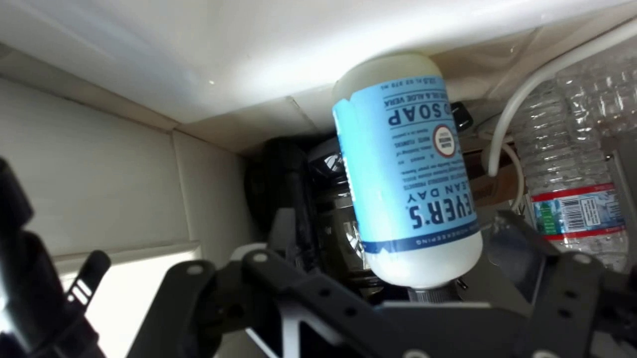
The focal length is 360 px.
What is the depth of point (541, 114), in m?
0.301
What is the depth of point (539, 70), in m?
0.270
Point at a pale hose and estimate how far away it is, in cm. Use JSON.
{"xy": [527, 90], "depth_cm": 28.3}
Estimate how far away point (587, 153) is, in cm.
29.2
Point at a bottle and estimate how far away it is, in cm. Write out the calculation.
Pixel: (405, 164)
Edge pixels: (350, 192), (465, 167)
Span in pixels = sqrt((465 - 350)^2 + (192 - 167)^2) = 118 px
Physical span ≈ 6.4 cm
Depth = focal length * physical span / span in pixels = 360 * 6.4 / 118 = 19.5 cm
